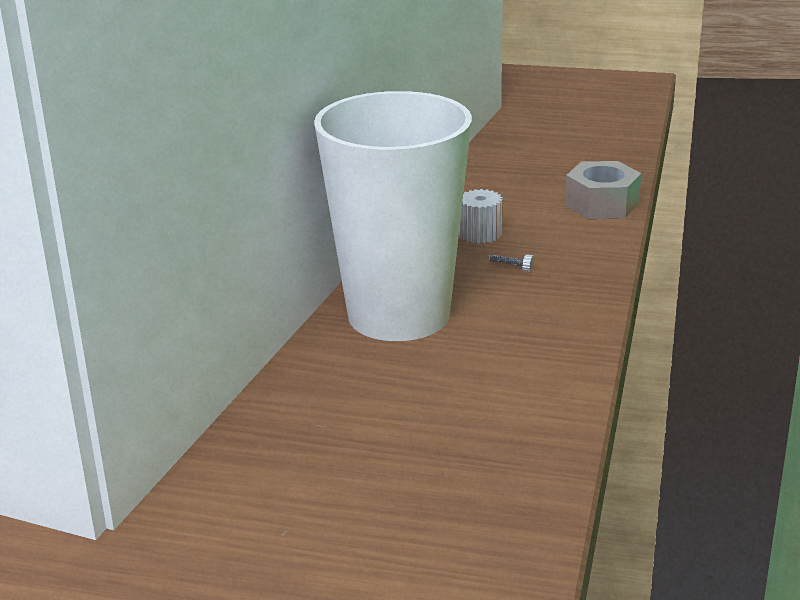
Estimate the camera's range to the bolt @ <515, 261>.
Roughly 71.1 centimetres from the viewpoint.
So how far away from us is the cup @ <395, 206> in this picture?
Depth: 60.6 centimetres.
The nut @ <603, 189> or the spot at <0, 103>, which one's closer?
Closer: the spot at <0, 103>
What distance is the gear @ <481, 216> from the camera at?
Close to 73.6 centimetres.
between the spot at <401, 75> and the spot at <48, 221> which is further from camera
The spot at <401, 75> is the more distant one.
